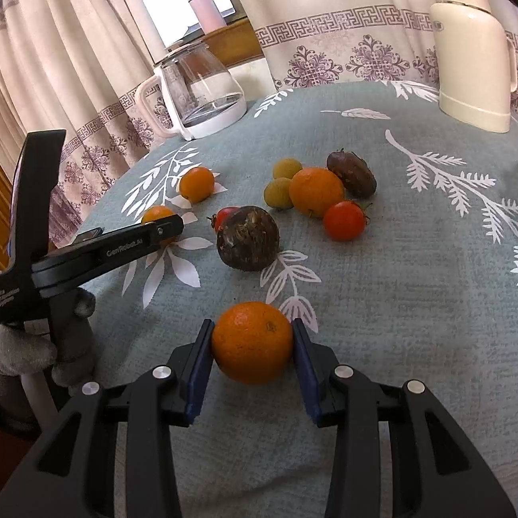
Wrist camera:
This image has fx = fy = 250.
Input: Under the rule 'ignore the large dark brown wrinkled fruit at <249, 234> unless it is the farther of it and the round orange at <251, 338> from the lens', is the large dark brown wrinkled fruit at <249, 234> ignored?
Output: No
Input: Going left to right through the image, is the large dark brown wrinkled fruit at <249, 234> the first of the red tomato at <344, 220> and the large dark brown wrinkled fruit at <249, 234> you would count?
Output: Yes
Input: Sweeping the round orange at <251, 338> closer to the red tomato at <344, 220>: fingers go on which side of the round orange at <251, 338>, left or right, in the camera view?
Output: Left
Input: Pulled directly away from the camera, would the round orange at <251, 338> lead the way ahead of the large dark brown wrinkled fruit at <249, 234>?
Output: No
